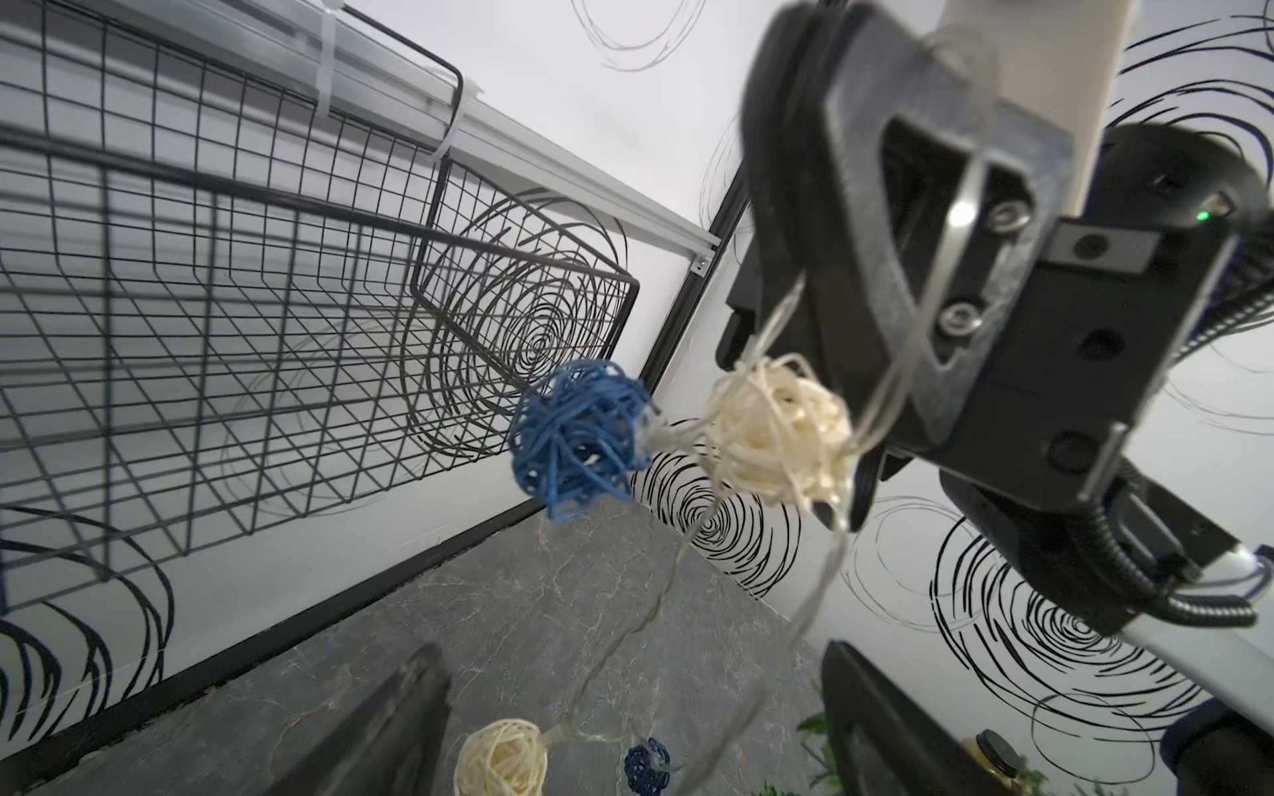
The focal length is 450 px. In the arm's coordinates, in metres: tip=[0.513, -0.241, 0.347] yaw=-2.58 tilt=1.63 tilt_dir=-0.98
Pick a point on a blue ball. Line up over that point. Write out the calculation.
Blue ball: pixel (586, 424)
Spot straight below the gripper: (633, 655)
Gap right in the picture ≈ -0.028 m
Gap up in the picture ≈ 0.008 m
Picture right, in the arm's axes = (cos(yaw), sin(yaw)) = (cos(-2.58), sin(-2.58)) = (-0.846, -0.533)
Picture up, in the arm's axes = (-sin(yaw), cos(yaw)) = (0.533, -0.846)
Move = gap right * picture right + gap up * picture up = -0.028 * (-0.846, -0.533) + 0.008 * (0.533, -0.846) = (0.028, 0.008) m
New position = tip + move = (0.513, -0.241) + (0.028, 0.008) = (0.541, -0.233) m
Length of the move = sqrt(0.028^2 + 0.008^2) = 0.029 m
Lined up before moving (within 0.02 m)? 0.029 >= 0.02, so no
